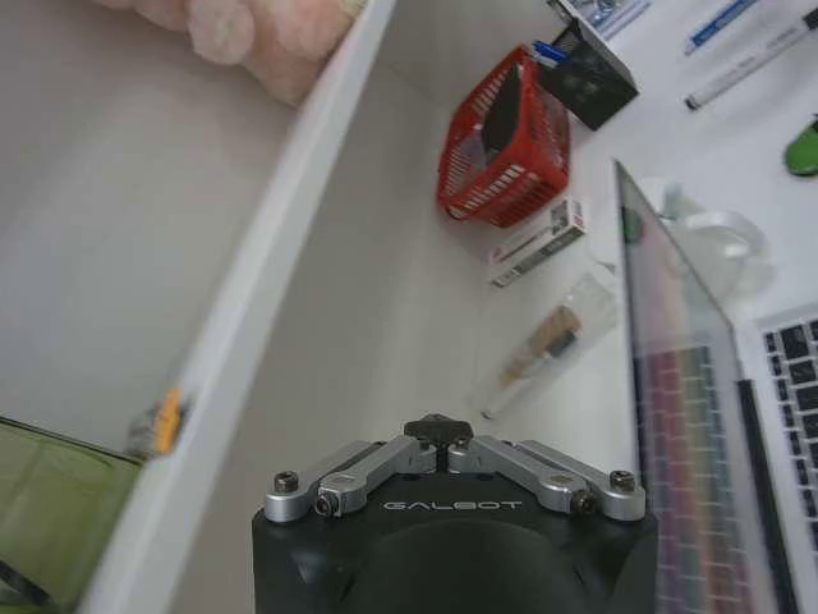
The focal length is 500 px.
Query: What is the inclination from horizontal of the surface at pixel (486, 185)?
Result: 79 degrees
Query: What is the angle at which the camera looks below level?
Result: 24 degrees
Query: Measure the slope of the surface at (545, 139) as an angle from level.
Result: 74 degrees
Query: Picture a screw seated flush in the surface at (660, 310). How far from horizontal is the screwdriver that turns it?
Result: 11 degrees
